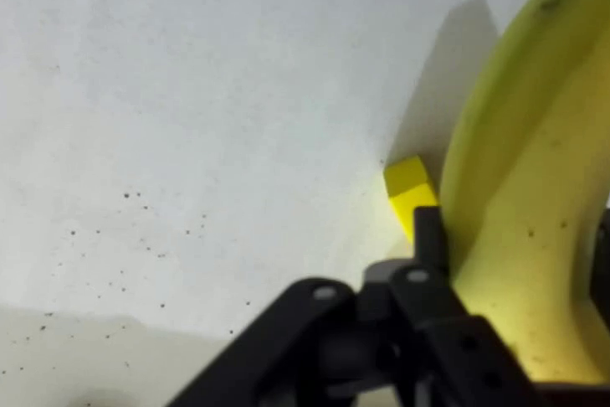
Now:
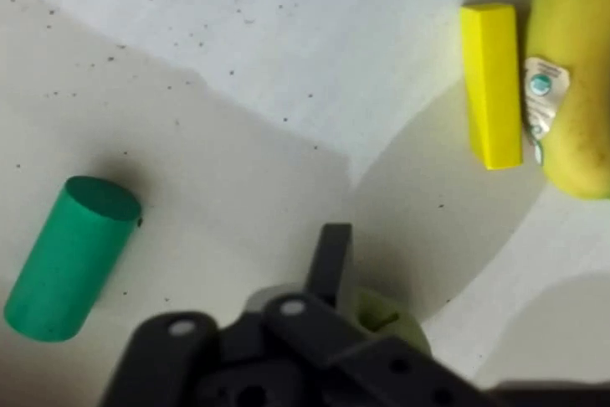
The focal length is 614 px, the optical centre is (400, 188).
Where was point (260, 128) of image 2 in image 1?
[210, 346]
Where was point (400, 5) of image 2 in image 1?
[309, 193]
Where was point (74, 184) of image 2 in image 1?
out of view
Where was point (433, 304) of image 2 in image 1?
out of view
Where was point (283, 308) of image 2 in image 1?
on the gripper
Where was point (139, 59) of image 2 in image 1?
[70, 320]
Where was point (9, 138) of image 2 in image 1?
out of view
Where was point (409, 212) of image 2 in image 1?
hidden
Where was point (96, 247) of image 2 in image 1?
out of view
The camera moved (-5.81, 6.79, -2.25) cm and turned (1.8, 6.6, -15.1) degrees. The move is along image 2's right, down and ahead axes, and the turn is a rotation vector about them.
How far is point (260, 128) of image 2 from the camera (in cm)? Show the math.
Match in image 1: (210, 346)
Lens distortion: small
Without the rotation = (210, 346) rotated by (-1.8, -6.6, 15.1) degrees = (88, 307)
Shift in y = 307 - 128 = 179 px
Pixels from centre = 307 - 188 = 119 px
Depth = (focal length * move down - pixels from centre * move ahead) / shift = (614 * 6.79 - 119 * (-2.25)) / 179 = (4169.06 - (-267.75)) / 179 = 4436.81 / 179 = 24.8 cm
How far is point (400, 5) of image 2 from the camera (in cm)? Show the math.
Match in image 1: (309, 193)
Lens distortion: small
Without the rotation = (309, 193) rotated by (-1.8, -6.6, 15.1) degrees = (235, 179)
Shift in y = 179 - 5 = 174 px
Pixels from centre = 179 - 188 = -9 px
Depth = (focal length * move down - pixels from centre * move ahead) / shift = (614 * 6.79 - (-9) * (-2.25)) / 174 = (4169.06 - 20.25) / 174 = 4148.81 / 174 = 23.8 cm
